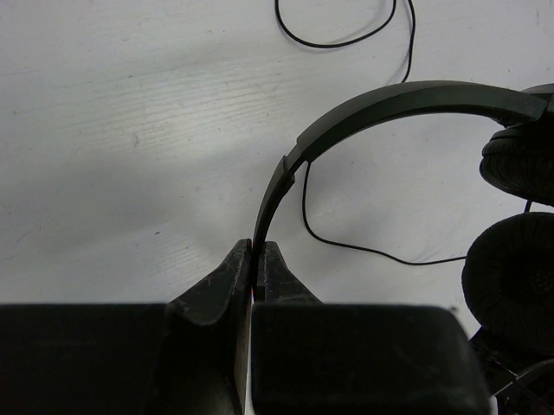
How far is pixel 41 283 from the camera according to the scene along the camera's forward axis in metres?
0.222

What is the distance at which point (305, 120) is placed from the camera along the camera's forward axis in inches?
10.78

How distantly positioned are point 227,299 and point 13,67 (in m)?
0.214

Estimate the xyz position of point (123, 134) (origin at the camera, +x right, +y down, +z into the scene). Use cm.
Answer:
(-9.9, -5.1, 22.7)

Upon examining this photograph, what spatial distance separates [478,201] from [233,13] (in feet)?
0.996

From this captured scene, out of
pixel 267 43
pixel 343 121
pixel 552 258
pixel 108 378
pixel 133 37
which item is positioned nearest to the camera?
pixel 108 378

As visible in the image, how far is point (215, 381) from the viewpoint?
0.062 meters

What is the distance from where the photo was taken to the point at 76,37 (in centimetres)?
21.0

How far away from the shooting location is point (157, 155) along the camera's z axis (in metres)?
0.237

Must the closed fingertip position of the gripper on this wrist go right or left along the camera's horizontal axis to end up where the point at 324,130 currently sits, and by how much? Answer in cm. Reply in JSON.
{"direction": "right", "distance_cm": 2.3}

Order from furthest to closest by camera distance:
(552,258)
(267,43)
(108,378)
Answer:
(267,43) > (552,258) > (108,378)

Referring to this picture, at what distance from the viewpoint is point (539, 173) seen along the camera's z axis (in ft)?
0.385

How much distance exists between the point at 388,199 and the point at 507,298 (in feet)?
0.526

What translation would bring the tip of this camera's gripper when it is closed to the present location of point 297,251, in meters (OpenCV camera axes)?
(0.028, 0.017, 0.139)

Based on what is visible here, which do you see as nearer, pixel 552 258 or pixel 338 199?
pixel 552 258

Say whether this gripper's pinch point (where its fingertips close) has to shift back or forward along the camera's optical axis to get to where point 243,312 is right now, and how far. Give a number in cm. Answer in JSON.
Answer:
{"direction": "back", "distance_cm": 5.2}

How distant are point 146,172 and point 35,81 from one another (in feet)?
0.275

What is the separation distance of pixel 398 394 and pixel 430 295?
36.7 centimetres

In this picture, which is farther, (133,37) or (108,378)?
(133,37)

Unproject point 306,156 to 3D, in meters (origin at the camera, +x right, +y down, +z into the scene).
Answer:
(0.012, -0.018, 0.112)

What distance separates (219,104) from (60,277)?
16.3 cm

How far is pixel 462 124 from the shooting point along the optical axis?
1.100 feet

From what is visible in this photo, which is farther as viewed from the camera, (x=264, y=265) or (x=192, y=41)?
(x=192, y=41)

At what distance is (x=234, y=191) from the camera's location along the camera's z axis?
26.1 centimetres

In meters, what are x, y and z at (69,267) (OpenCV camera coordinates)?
(-0.135, 0.038, 0.227)

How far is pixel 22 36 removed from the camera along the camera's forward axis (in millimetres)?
200

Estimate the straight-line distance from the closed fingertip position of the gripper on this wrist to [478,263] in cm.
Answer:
12.0
